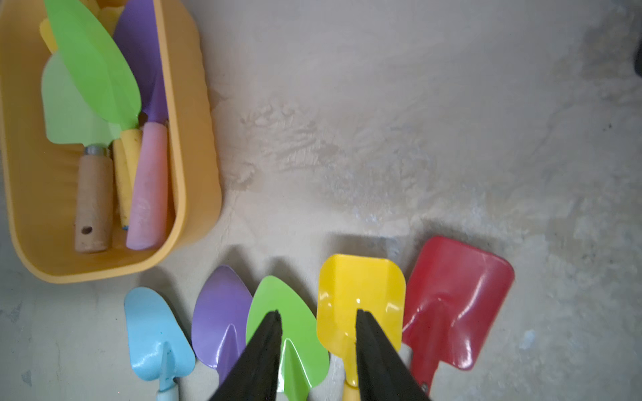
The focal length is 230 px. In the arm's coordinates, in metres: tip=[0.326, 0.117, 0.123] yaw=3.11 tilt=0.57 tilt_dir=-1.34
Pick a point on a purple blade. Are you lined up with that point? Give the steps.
Purple blade: pixel (137, 32)
Going straight down, the gripper lands at: (336, 274)
Error right in the picture ≈ -0.177 m
Error up in the picture ≈ 0.198 m
Picture right, in the arm's axes = (cos(yaw), sin(yaw)) = (cos(3.11), sin(3.11)) = (-1.000, 0.032)
Picture up, in the arm's axes = (-sin(yaw), cos(yaw)) = (-0.032, -1.000)
Move = error right × picture right + error up × picture up = -0.177 × (-1.000, 0.032) + 0.198 × (-0.032, -1.000) = (0.171, -0.204) m
Goal = tip + move = (0.326, 0.117) + (0.171, -0.204) = (0.497, -0.087) m
Length of the move = √(0.171² + (-0.204)²) = 0.266 m
Lined up (within 0.02 m)? 0.266 ≥ 0.02, so no
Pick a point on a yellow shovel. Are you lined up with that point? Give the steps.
Yellow shovel: pixel (359, 283)
Going straight down, the gripper lands at: (336, 274)
Error right in the picture ≈ 0.019 m
Error up in the picture ≈ -0.006 m
Picture right, in the arm's axes = (cos(yaw), sin(yaw)) = (cos(3.11), sin(3.11)) = (-1.000, 0.032)
Picture up, in the arm's axes = (-sin(yaw), cos(yaw)) = (-0.032, -1.000)
Move = error right × picture right + error up × picture up = 0.019 × (-1.000, 0.032) + (-0.006) × (-0.032, -1.000) = (-0.019, 0.007) m
Goal = tip + move = (0.326, 0.117) + (-0.019, 0.007) = (0.307, 0.124) m
Length of the move = √((-0.019)² + 0.007²) = 0.02025 m
Lined up (within 0.02 m)? 0.02025 ≥ 0.02, so no
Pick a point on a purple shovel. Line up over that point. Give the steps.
Purple shovel: pixel (221, 309)
Going straight down, the gripper lands at: (336, 274)
Error right in the picture ≈ -0.109 m
Error up in the picture ≈ -0.037 m
Picture right, in the arm's axes = (cos(yaw), sin(yaw)) = (cos(3.11), sin(3.11)) = (-1.000, 0.032)
Picture up, in the arm's axes = (-sin(yaw), cos(yaw)) = (-0.032, -1.000)
Move = error right × picture right + error up × picture up = -0.109 × (-1.000, 0.032) + (-0.037) × (-0.032, -1.000) = (0.110, 0.034) m
Goal = tip + move = (0.326, 0.117) + (0.110, 0.034) = (0.436, 0.151) m
Length of the move = √(0.110² + 0.034²) = 0.115 m
Lined up before the move (within 0.02 m)? 0.115 ≥ 0.02, so no
